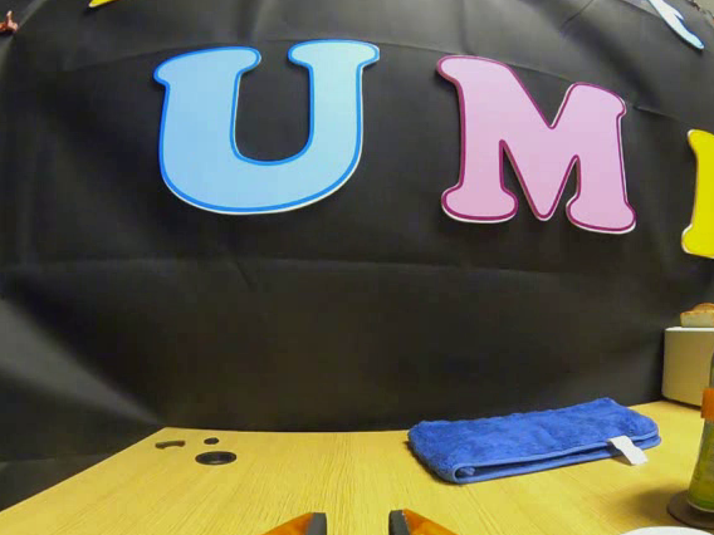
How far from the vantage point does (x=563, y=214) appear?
0.590 metres

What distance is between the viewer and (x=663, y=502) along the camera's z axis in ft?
0.763

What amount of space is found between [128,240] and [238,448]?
1.266 feet

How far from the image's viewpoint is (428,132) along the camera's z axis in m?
0.566

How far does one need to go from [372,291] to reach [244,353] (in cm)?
21.7

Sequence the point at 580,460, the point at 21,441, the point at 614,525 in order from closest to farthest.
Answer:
1. the point at 614,525
2. the point at 580,460
3. the point at 21,441

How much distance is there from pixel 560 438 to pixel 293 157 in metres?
0.565

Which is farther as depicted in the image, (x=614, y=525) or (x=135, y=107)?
(x=135, y=107)

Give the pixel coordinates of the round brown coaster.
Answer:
(710,520)

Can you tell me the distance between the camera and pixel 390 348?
58.5cm

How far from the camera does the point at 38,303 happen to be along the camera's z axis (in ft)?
1.694

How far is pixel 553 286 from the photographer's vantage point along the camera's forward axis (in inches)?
23.61

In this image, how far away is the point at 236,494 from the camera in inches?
13.42

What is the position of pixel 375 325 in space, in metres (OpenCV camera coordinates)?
(0.027, 0.096, 0.581)

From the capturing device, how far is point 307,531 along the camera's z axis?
107 millimetres

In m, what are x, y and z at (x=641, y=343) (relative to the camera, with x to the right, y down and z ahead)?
(0.548, 0.140, 0.621)

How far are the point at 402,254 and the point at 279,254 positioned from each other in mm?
175

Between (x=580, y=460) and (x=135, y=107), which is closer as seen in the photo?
(x=580, y=460)
